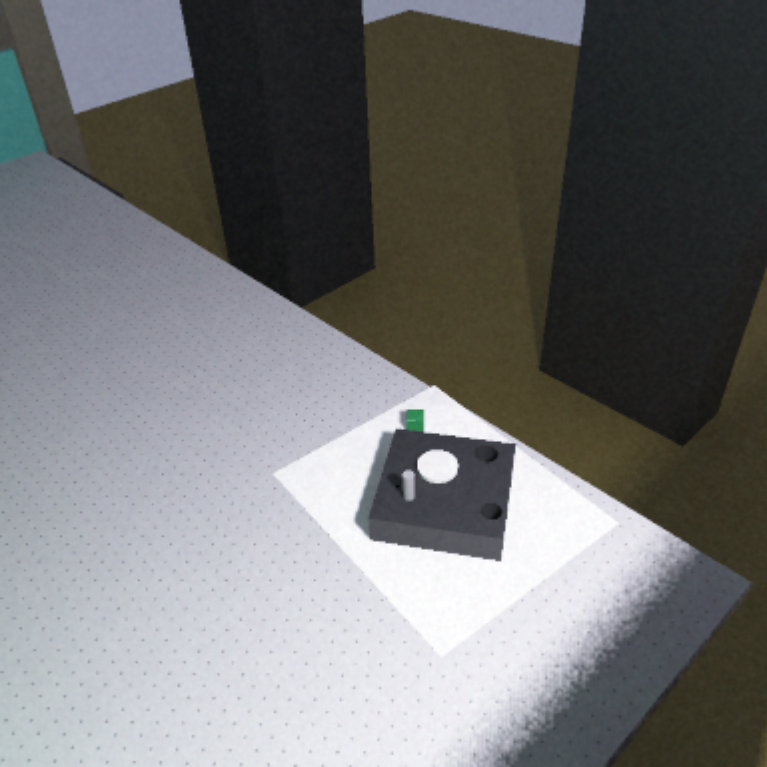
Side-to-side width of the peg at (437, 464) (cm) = 5.4
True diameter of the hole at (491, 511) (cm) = 2.7
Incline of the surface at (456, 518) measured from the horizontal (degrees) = 0
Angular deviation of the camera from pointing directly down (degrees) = 50
